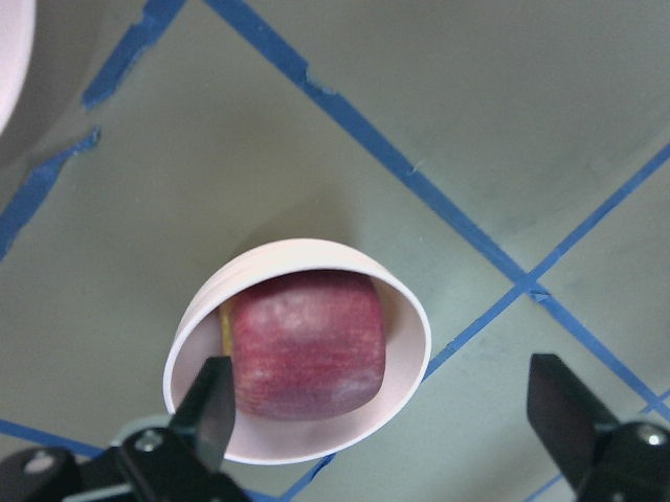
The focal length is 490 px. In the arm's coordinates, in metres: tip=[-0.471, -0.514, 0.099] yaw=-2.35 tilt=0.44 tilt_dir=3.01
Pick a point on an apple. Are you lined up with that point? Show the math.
Apple: pixel (306, 340)
Going straight down, the gripper lands at: (340, 283)
Offset right in the image: about -0.018 m
Offset up in the image: about -0.013 m
Image right, in the arm's axes = (cos(yaw), sin(yaw)) = (cos(-2.35), sin(-2.35)) = (-0.703, -0.711)
Image up, in the arm's axes = (-sin(yaw), cos(yaw)) = (0.711, -0.703)
Move = offset right * image right + offset up * image up = -0.018 * (-0.703, -0.711) + (-0.013) * (0.711, -0.703) = (0.003, 0.022) m
New position = tip + move = (-0.471, -0.514) + (0.003, 0.022) = (-0.468, -0.492) m
Distance to move = sqrt(0.003^2 + 0.022^2) = 0.022 m
Lined up (within 0.02 m)? 0.022 >= 0.02, so no
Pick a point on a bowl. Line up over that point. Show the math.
Bowl: pixel (262, 441)
Going straight down, the gripper lands at: (340, 283)
Offset right in the image: about -0.042 m
Offset up in the image: about -0.090 m
Image right, in the arm's axes = (cos(yaw), sin(yaw)) = (cos(-2.35), sin(-2.35)) = (-0.703, -0.711)
Image up, in the arm's axes = (-sin(yaw), cos(yaw)) = (0.711, -0.703)
Move = offset right * image right + offset up * image up = -0.042 * (-0.703, -0.711) + (-0.090) * (0.711, -0.703) = (-0.034, 0.093) m
New position = tip + move = (-0.471, -0.514) + (-0.034, 0.093) = (-0.505, -0.421) m
Distance to move = sqrt((-0.034)^2 + 0.093^2) = 0.099 m
Already lined up (within 0.02 m)? 0.099 >= 0.02, so no
